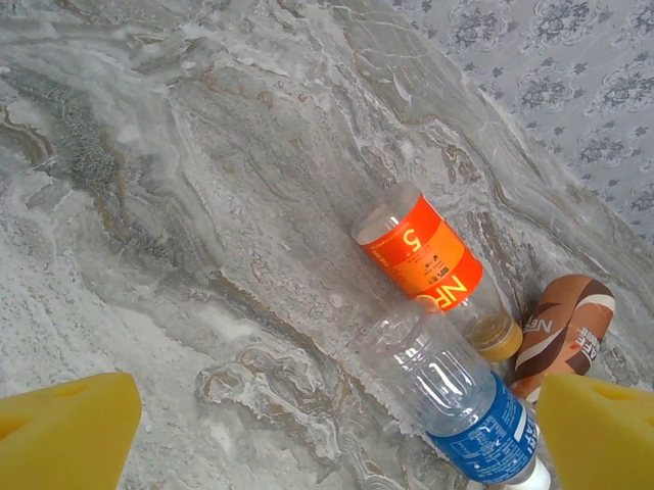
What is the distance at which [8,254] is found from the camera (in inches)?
8.06

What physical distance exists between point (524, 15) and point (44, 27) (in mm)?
436

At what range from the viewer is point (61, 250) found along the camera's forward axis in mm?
217

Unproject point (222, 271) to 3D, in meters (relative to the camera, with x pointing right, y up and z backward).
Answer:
(-0.070, -0.016, -0.257)

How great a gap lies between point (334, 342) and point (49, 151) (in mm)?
212

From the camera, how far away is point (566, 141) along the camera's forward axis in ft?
1.709

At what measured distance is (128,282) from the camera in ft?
0.749

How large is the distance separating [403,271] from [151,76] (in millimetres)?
220

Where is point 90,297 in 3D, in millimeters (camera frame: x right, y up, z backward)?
(-132, -28, -217)

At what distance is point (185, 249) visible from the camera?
0.820ft

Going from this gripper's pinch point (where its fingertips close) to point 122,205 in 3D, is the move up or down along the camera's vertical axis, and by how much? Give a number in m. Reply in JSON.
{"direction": "up", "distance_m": 0.059}

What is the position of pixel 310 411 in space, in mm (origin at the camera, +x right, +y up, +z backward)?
(-14, -107, -256)

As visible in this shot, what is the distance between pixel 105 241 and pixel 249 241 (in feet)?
0.283

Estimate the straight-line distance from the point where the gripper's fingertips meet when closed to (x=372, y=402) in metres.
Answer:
0.203

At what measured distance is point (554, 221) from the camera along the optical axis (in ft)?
1.535

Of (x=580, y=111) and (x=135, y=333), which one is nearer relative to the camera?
(x=135, y=333)

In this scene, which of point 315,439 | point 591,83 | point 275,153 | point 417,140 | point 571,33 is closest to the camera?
point 315,439

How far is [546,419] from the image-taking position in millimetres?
90

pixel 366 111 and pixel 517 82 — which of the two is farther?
pixel 517 82

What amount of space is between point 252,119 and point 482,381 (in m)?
0.246

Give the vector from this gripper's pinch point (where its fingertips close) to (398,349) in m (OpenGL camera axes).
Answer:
(0.039, -0.029, -0.155)

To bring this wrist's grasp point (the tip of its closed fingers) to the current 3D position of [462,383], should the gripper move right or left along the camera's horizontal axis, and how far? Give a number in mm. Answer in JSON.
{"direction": "right", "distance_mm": 81}

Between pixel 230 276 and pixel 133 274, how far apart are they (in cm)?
5.7

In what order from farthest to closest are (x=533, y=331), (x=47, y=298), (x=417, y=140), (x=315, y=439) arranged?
(x=417, y=140) > (x=533, y=331) > (x=315, y=439) > (x=47, y=298)

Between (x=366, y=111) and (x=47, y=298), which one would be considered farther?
(x=366, y=111)

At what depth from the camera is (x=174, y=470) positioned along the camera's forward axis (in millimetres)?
211

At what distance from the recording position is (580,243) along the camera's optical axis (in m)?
0.482
